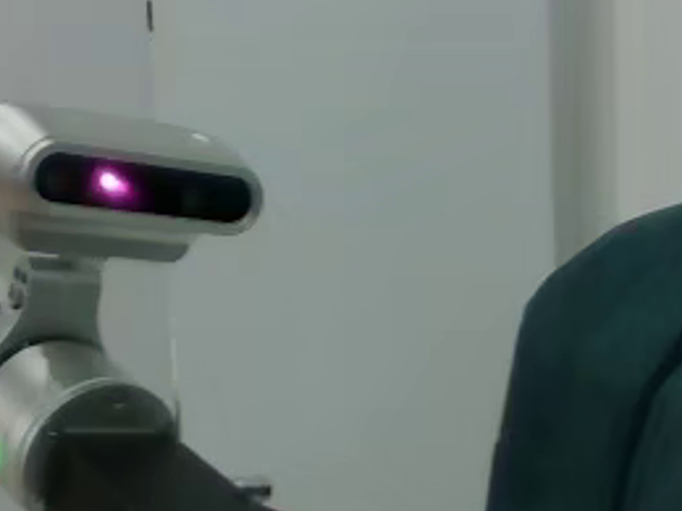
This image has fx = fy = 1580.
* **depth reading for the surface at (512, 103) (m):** 1.44
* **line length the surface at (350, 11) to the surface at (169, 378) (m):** 0.38
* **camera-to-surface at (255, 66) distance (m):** 1.47
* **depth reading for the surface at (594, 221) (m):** 1.38
